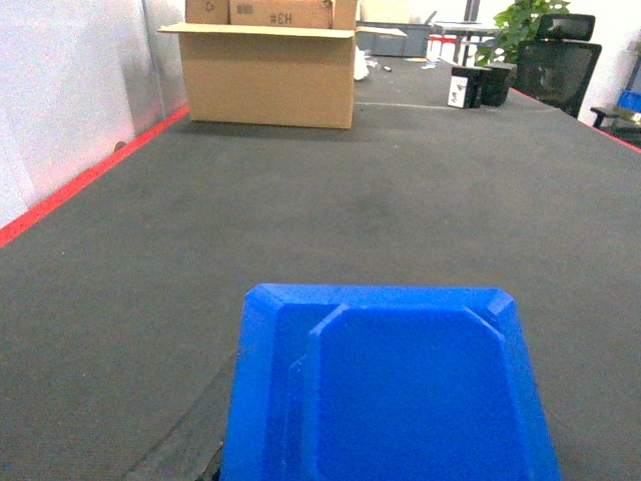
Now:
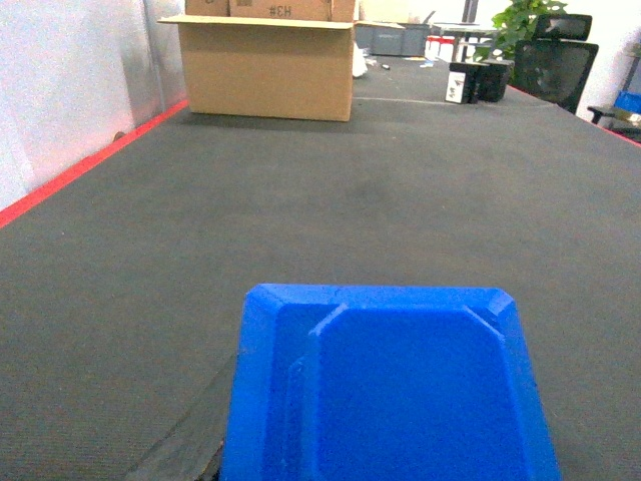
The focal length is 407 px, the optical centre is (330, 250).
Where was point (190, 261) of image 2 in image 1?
[191, 281]
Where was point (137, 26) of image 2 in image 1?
[137, 36]
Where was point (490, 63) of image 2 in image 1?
[492, 67]
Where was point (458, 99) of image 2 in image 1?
[460, 104]
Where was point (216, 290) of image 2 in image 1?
[217, 313]
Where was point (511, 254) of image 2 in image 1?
[514, 271]
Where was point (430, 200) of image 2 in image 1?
[432, 214]
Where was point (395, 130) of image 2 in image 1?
[396, 138]
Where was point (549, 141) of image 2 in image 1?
[552, 149]
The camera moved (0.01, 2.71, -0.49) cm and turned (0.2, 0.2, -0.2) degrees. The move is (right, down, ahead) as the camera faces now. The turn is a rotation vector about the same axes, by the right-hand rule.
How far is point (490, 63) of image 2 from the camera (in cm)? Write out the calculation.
In image 1: (492, 67)
Lens distortion: small
Without the rotation = (492, 67) rotated by (-0.2, -0.2, 0.2) degrees = (491, 70)
Parallax in y = 70 - 63 = 7 px, too small to triangulate
Estimated depth ~ 145.3 cm
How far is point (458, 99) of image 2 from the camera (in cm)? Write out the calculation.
In image 1: (460, 104)
Lens distortion: small
Without the rotation = (460, 104) rotated by (-0.2, -0.2, 0.2) degrees = (459, 106)
Parallax in y = 106 - 99 = 7 px, too small to triangulate
Estimated depth ~ 144.5 cm
